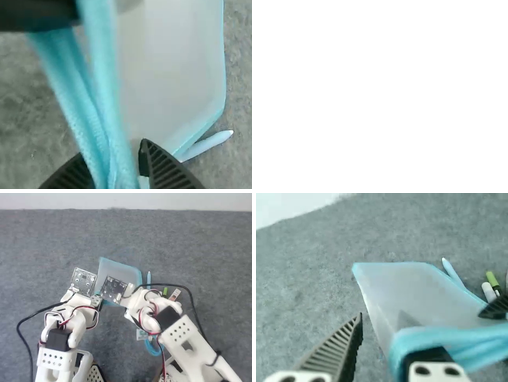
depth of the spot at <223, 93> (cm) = 25.8
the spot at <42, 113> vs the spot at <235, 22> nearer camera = spot at <42, 113>
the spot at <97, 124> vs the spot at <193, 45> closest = spot at <97, 124>
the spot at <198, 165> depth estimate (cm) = 24.2
